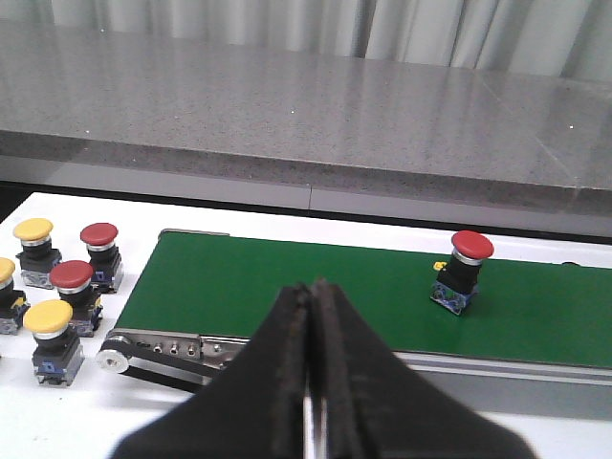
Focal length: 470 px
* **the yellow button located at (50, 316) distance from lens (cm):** 40
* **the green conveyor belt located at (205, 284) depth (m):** 0.46
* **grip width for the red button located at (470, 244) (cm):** 4
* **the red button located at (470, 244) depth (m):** 0.43
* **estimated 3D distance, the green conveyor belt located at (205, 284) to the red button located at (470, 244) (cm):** 26
